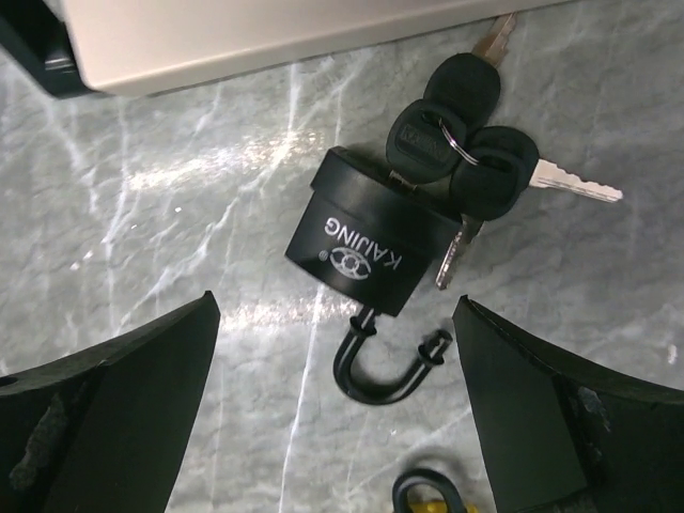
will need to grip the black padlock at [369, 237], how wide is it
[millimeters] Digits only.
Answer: 50
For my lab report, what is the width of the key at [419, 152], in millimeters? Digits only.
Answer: 27
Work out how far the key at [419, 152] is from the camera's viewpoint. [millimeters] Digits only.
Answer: 152
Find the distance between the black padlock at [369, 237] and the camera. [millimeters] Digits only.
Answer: 155
